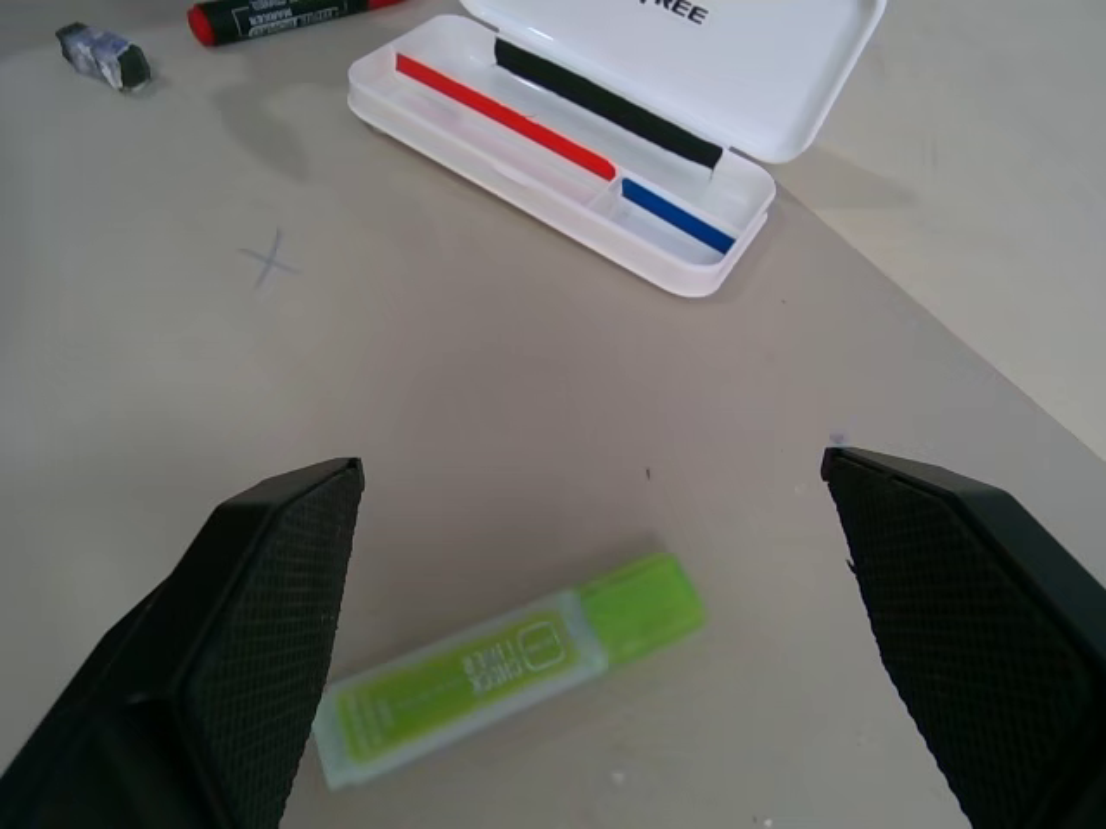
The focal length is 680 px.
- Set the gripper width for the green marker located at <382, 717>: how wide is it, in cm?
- Roughly 2.5 cm.
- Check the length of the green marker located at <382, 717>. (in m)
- Roughly 0.112 m.
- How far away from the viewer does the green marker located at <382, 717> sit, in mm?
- Roughly 176 mm.
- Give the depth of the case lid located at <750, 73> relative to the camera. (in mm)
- Roughly 296 mm.
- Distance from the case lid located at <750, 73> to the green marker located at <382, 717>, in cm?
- Roughly 29.0 cm.
